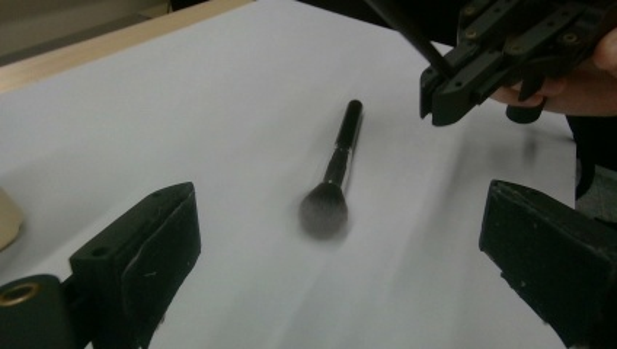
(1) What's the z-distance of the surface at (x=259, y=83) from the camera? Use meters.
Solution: Around 0.356 meters.
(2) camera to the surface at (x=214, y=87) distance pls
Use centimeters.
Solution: Around 34.2 centimeters.
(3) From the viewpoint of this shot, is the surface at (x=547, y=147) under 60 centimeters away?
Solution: Yes.
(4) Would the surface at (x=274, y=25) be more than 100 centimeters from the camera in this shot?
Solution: No.
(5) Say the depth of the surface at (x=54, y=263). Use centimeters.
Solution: Around 19.3 centimeters.
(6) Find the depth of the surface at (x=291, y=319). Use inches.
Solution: Around 7.2 inches.
